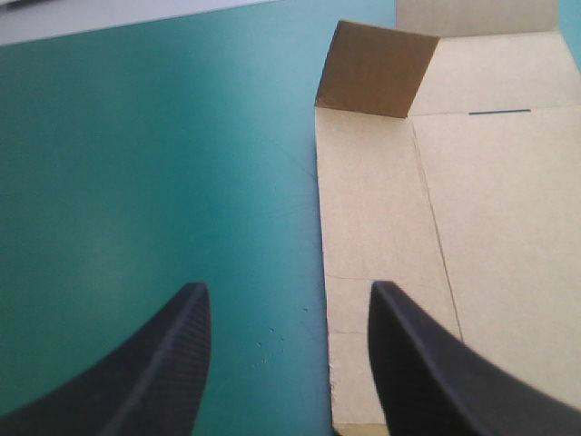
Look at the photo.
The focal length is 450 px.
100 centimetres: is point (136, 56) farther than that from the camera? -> No.
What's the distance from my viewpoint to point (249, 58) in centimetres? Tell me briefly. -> In this image, the depth of point (249, 58) is roughly 49.3 centimetres.
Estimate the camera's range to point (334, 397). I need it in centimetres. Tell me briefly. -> In camera coordinates, point (334, 397) has a depth of 30.0 centimetres.
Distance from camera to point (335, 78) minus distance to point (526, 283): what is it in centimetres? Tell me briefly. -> Point (335, 78) sits deeper in the scene than point (526, 283), by 7.9 centimetres.
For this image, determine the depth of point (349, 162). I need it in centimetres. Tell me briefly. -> From the viewpoint of this photo, point (349, 162) is 40.0 centimetres away.
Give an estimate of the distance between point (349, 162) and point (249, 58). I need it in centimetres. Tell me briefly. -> The real-world distance between point (349, 162) and point (249, 58) is approximately 18.0 centimetres.
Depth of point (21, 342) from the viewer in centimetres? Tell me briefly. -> The distance between the lens and point (21, 342) is 34.7 centimetres.
